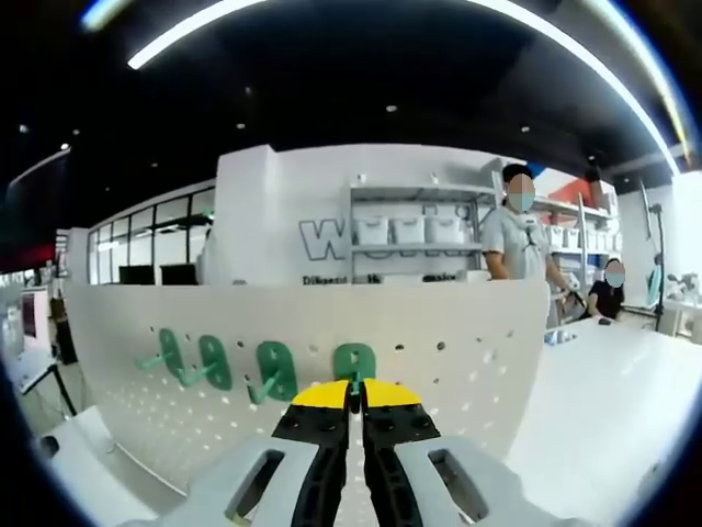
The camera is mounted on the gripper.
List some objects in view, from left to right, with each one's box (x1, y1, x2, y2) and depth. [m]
- white pegboard: [67, 281, 548, 525]; 0.131 m
- black monitor: [161, 264, 197, 285]; 2.793 m
- green plastic hook: [332, 343, 376, 394]; 0.135 m
- metal shelf: [351, 243, 482, 254]; 1.994 m
- metal shelf: [351, 183, 496, 203]; 2.176 m
- white storage bin: [355, 217, 388, 245]; 1.987 m
- white storage bin: [390, 216, 424, 244]; 1.976 m
- white storage bin: [424, 216, 465, 244]; 1.946 m

